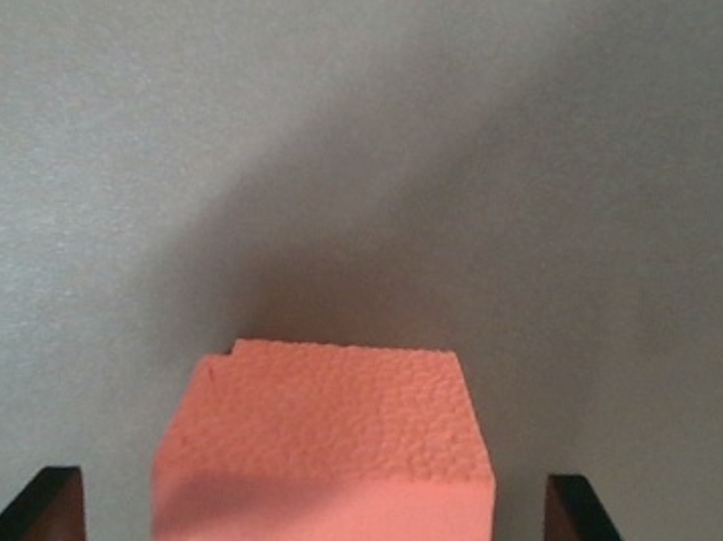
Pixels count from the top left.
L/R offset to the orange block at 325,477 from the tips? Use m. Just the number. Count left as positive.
-0.004
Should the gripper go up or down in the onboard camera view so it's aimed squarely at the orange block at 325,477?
up
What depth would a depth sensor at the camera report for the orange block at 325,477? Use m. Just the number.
0.132
